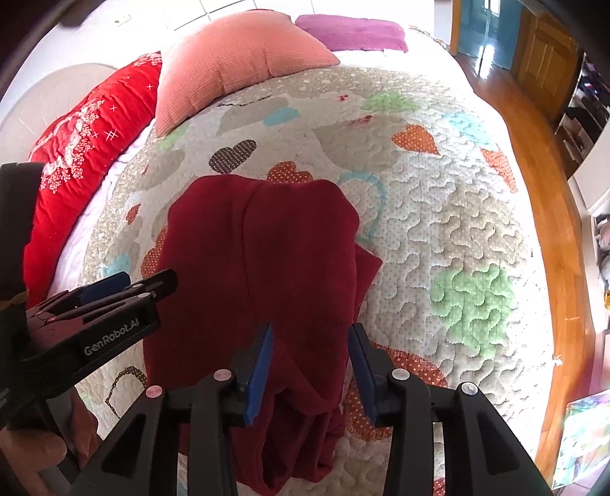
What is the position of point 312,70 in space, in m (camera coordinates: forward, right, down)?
(0.345, 0.012, -0.403)

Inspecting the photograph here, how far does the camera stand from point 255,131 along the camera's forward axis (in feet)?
1.020

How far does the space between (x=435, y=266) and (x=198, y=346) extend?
8.38 inches

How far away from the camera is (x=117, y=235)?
32.0cm

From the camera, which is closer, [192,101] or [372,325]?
[372,325]

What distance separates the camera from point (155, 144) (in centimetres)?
39.0

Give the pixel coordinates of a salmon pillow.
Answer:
(236, 61)

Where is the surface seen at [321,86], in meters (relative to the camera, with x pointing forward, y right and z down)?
(0.327, 0.027, -0.331)

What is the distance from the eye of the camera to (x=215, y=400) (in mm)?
63

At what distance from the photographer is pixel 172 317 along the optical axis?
0.167m

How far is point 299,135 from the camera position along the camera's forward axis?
0.939 feet

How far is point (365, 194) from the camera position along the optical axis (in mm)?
236

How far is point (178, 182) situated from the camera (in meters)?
0.316

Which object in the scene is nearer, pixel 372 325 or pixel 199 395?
pixel 199 395

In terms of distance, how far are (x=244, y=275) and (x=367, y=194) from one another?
0.507 feet

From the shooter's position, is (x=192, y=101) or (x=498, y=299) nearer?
(x=498, y=299)

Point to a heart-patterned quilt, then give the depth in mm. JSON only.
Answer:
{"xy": [438, 237], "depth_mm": 202}

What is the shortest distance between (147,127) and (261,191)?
0.611 metres

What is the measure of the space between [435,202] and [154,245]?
35.6 centimetres
